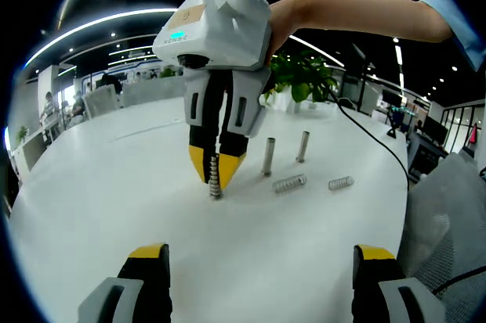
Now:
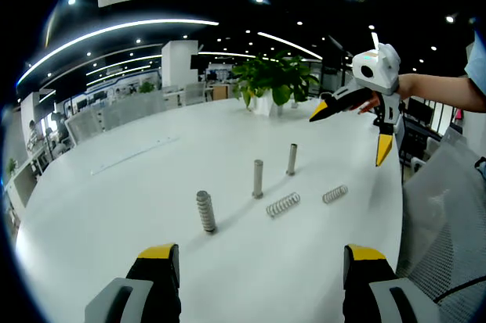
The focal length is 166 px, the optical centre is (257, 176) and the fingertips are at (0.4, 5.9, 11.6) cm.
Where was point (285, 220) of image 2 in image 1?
[290, 198]
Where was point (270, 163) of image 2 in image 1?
[282, 150]
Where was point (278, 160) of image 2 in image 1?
[289, 150]
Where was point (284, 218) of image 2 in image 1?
[289, 197]
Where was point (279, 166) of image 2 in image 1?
[290, 153]
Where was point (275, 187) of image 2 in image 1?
[284, 169]
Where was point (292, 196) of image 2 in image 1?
[299, 177]
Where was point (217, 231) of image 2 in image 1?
[223, 197]
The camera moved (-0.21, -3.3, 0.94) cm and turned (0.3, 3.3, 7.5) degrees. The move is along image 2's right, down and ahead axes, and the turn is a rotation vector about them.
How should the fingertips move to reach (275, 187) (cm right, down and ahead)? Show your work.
In image 1: (284, 169)
Lens distortion: small
Without the rotation = (284, 169) rotated by (-0.3, -3.3, -7.5) degrees = (273, 167)
Disparity in y = 167 − 187 = -20 px
Pixels from centre = 167 − 176 = -9 px
Depth = (focal length × move down − pixels from centre × move ahead) ÷ disparity = (166 × (-3.3) − (-9) × 0.94) ÷ (-20) = (-547.8 − (-8.46)) ÷ (-20) = -539.34 ÷ (-20) = 27.0 cm
Right of the camera = (x − centre x) × depth ÷ focal length = (275 − 257) × 27.0 ÷ 166 = 2.9 cm
Down from the camera = (y − centre y) × depth ÷ focal length = (187 − 176) × 27.0 ÷ 166 = 1.8 cm
Offset = (right, down, depth) − fingertips = (2.9, 1.8, 27.0) − (0.4, 5.9, 11.6) = (2.5, -4.1, 15.4) cm
If I closed now, would that point be between the fingertips? no
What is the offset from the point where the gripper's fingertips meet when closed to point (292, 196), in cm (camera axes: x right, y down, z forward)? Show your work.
In image 1: (299, 177)
Lens distortion: small
Without the rotation = (299, 177) rotated by (-0.3, -3.3, -7.5) degrees = (289, 173)
Disparity in y = 173 − 196 = -23 px
Pixels from centre = 173 − 176 = -3 px
Depth = (focal length × move down − pixels from centre × move ahead) ÷ disparity = (166 × (-3.3) − (-3) × 0.94) ÷ (-23) = (-547.8 − (-2.82)) ÷ (-23) = -544.98 ÷ (-23) = 23.7 cm
Right of the camera ≈ 5.2 cm
Down from the camera ≈ 2.9 cm
Offset = (right, down, depth) − fingertips = (5.2, 2.9, 23.7) − (0.4, 5.9, 11.6) = (4.8, -3.0, 12.1) cm
If I closed now, would that point be between the fingertips? no
